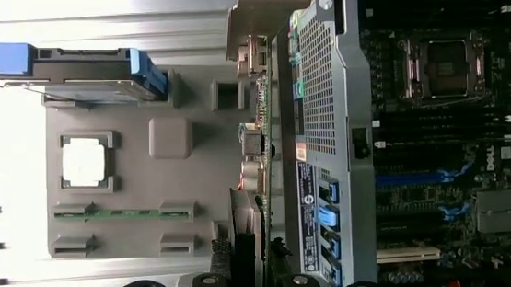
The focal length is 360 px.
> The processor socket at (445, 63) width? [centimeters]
8.6 centimeters, roughly.
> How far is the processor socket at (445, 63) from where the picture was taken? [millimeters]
That's 385 millimeters.
